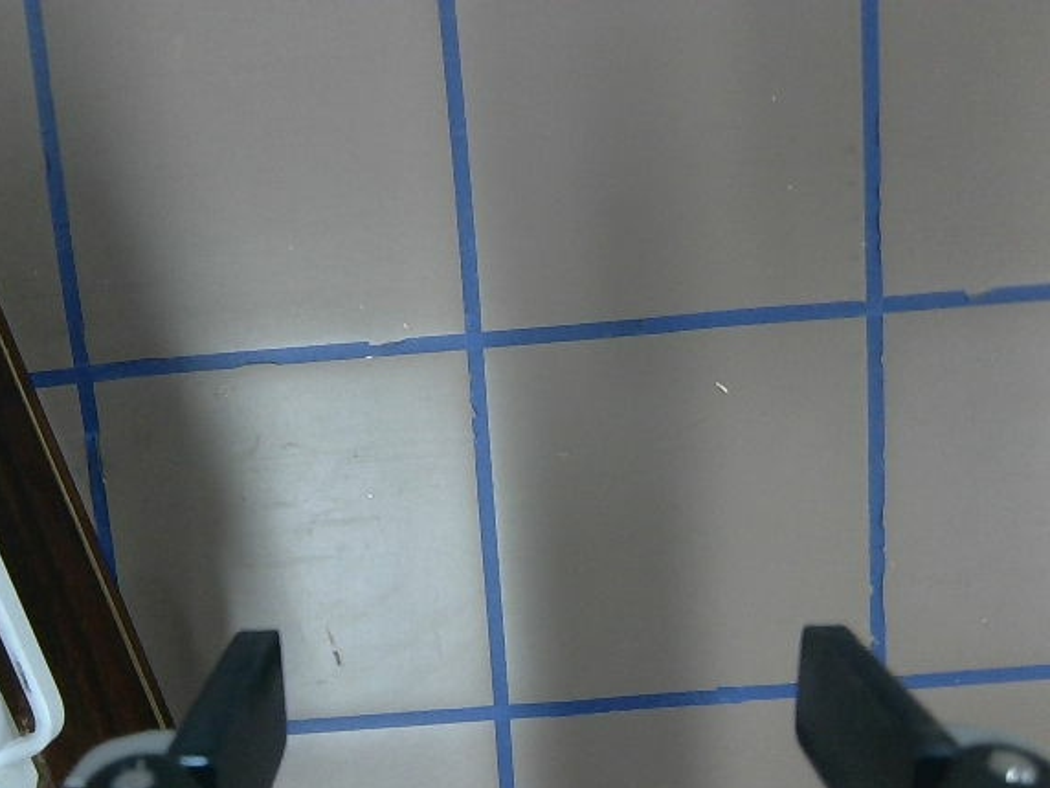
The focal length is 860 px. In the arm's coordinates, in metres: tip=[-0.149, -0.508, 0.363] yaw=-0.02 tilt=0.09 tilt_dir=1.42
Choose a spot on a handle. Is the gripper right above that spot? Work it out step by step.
Handle: at (4, 752)
Where the gripper would land: (504, 427)
Offset right in the picture ~ -0.223 m
Offset up in the picture ~ -0.118 m
Picture right, in the arm's axes = (cos(yaw), sin(yaw)) = (cos(-0.02), sin(-0.02)) = (1.000, -0.020)
Picture up, in the arm's axes = (-sin(yaw), cos(yaw)) = (0.020, 1.000)
Move = offset right * picture right + offset up * picture up = -0.223 * (1.000, -0.020) + (-0.118) * (0.020, 1.000) = (-0.225, -0.114) m
Goal = tip + move = (-0.149, -0.508) + (-0.225, -0.114) = (-0.374, -0.622) m
Length of the move = sqrt((-0.225)**2 + (-0.114)**2) = 0.252 m
Lined up (within 0.02 m)? 0.252 >= 0.02, so no
